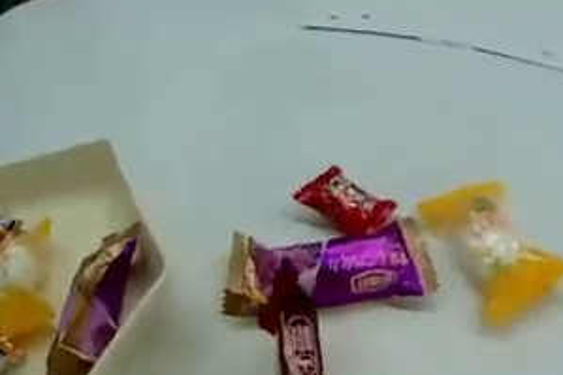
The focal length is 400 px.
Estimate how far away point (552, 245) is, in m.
0.170
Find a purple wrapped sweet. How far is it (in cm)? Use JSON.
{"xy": [336, 274], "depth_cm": 15.3}
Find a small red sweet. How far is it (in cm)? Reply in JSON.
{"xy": [343, 200], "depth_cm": 18.2}
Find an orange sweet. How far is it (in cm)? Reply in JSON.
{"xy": [16, 319], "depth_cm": 13.9}
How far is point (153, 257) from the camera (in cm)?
15.5
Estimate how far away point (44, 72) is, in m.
0.398
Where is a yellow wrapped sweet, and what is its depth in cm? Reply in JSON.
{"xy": [492, 251], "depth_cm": 15.4}
